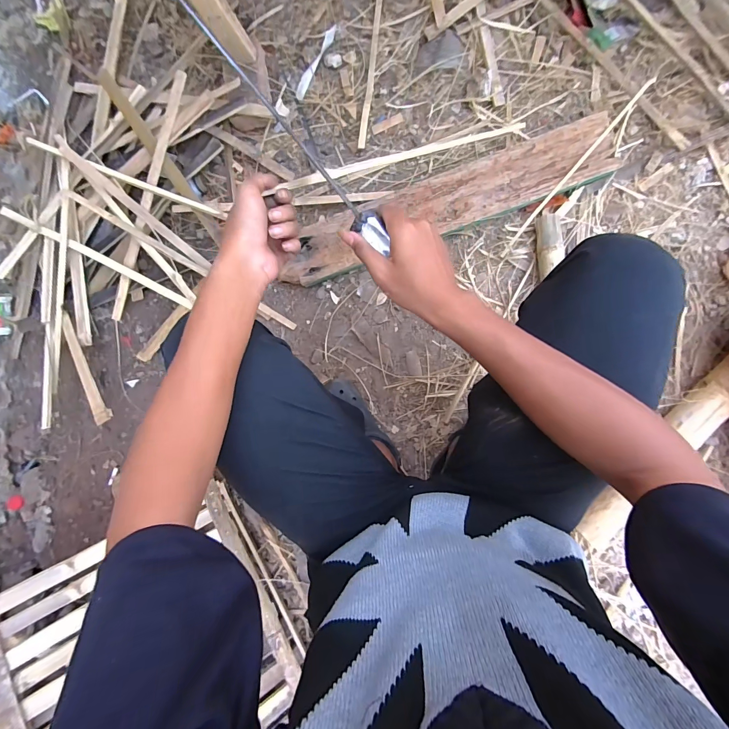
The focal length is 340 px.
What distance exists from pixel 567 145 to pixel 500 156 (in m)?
0.122

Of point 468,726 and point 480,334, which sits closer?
point 468,726

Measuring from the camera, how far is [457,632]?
0.262 m

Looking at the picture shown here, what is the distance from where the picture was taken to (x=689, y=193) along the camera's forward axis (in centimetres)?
66.4

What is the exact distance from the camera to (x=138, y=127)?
2.251ft

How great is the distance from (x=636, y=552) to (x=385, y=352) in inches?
20.50

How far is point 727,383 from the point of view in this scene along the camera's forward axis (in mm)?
586

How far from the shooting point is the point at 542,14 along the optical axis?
69.6 cm

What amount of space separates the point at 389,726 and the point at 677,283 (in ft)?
1.436

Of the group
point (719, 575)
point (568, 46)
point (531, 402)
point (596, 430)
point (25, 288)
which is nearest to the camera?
point (719, 575)

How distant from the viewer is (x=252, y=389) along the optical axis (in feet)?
1.156

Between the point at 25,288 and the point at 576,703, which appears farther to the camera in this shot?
the point at 25,288

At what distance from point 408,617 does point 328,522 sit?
0.522 ft

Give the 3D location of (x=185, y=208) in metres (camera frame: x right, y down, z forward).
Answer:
(-0.390, -0.341, 0.736)

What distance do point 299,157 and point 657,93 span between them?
730 millimetres

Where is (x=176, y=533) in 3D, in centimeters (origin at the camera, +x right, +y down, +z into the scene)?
(-15.4, 13.8, 27.8)

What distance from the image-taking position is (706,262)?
0.654 m

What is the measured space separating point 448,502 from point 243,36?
944 mm

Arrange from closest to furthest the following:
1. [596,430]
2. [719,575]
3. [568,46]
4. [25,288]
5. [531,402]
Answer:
[719,575] → [596,430] → [531,402] → [568,46] → [25,288]

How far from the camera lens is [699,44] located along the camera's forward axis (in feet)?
2.153

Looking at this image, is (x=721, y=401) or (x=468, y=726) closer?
(x=468, y=726)

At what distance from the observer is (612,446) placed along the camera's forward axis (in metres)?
0.290

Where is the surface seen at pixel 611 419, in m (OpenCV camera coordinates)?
(0.210, 0.047, 0.292)
